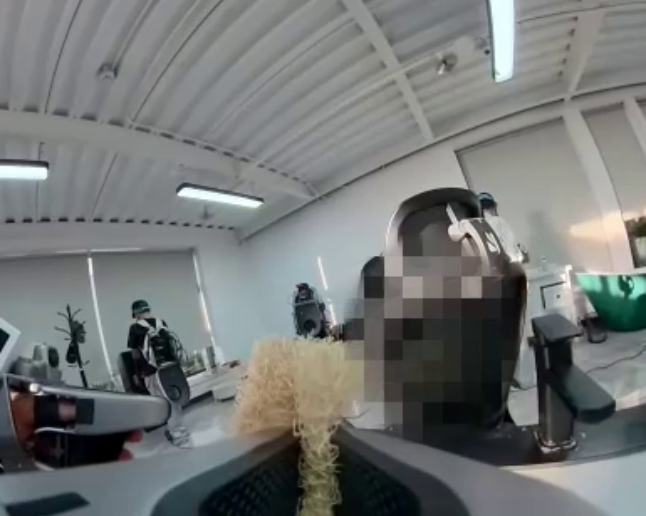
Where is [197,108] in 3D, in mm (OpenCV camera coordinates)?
(-1080, -1348, 1989)

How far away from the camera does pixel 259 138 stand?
267.7cm

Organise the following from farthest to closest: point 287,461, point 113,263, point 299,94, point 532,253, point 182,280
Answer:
point 182,280
point 113,263
point 532,253
point 299,94
point 287,461

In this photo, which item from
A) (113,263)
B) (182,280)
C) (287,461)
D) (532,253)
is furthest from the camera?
(182,280)

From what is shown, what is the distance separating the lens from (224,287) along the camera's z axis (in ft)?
14.354

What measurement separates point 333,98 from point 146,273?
3554mm

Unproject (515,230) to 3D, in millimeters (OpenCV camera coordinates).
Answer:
(2333, -413, 2680)

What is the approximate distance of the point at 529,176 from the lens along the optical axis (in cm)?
261.6

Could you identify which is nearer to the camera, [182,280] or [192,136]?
[192,136]

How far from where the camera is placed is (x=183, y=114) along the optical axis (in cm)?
200.3

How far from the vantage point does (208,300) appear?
4.087 meters

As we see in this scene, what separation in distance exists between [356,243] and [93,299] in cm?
388.7

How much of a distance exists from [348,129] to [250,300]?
3368 mm

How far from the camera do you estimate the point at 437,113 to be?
2.794 m

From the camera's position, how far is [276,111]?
7.728 ft

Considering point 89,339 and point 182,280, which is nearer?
point 89,339

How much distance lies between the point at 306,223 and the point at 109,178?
2.860 metres

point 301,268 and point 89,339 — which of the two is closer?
point 89,339

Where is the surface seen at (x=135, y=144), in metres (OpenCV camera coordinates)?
(-1.647, -1.068, 1.916)

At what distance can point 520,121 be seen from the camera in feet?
8.499

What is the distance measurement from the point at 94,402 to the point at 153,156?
8.666 ft

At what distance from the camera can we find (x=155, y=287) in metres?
3.561

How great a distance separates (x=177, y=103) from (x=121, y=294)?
281.2cm
